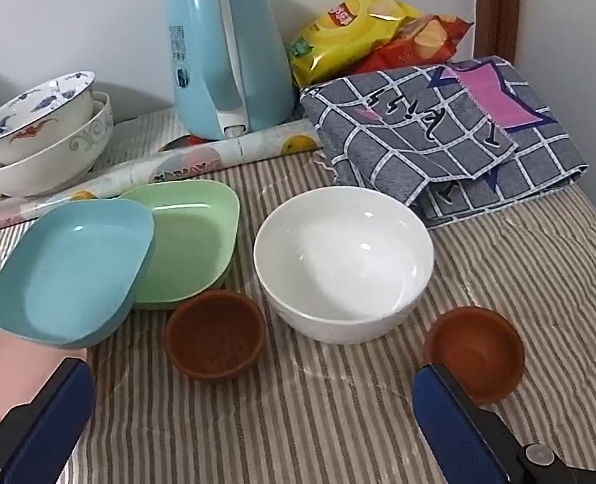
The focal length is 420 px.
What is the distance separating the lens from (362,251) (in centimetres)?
32.0

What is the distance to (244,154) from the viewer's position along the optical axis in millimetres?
432

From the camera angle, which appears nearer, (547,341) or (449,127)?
(547,341)

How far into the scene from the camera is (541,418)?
23.7 centimetres

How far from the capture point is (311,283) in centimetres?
31.2

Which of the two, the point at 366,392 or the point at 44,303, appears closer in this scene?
the point at 366,392

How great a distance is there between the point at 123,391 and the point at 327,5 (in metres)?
0.543

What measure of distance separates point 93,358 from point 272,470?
0.551 feet

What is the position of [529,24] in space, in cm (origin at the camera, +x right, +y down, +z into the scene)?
(36.3, -33.1, 51.2)

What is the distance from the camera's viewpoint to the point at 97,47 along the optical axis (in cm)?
48.7

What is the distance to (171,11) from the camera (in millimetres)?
394

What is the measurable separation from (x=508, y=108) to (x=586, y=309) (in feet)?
0.745

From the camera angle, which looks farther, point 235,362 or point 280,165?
point 280,165

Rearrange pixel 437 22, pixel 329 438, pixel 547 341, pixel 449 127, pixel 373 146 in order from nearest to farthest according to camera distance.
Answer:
pixel 329 438, pixel 547 341, pixel 373 146, pixel 449 127, pixel 437 22

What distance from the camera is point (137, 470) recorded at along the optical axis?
236mm

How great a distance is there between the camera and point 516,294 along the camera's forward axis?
308 millimetres

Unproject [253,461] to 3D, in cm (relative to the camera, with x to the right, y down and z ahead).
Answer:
(-2.5, 13.9, 24.0)

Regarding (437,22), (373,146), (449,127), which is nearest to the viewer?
(373,146)

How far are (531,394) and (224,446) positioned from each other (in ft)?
0.702

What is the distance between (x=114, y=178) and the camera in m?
0.422

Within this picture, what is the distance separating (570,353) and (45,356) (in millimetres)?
422

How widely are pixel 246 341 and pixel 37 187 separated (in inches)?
12.27

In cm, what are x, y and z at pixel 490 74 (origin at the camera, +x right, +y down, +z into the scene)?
(22.4, -19.0, 41.9)
